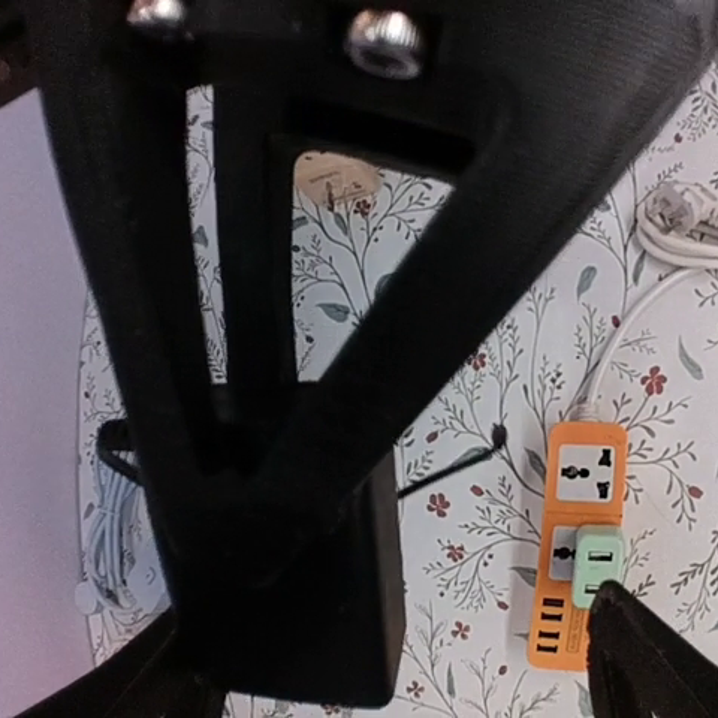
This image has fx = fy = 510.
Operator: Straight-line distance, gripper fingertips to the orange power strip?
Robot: Roughly 22.2 cm.
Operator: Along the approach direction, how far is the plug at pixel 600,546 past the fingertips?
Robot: That'd be 10.8 cm.
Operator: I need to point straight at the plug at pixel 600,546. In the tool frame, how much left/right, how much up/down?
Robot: To center the plug at pixel 600,546 on the tool axis, the gripper moves 9.8 cm to the right and 10.1 cm down.
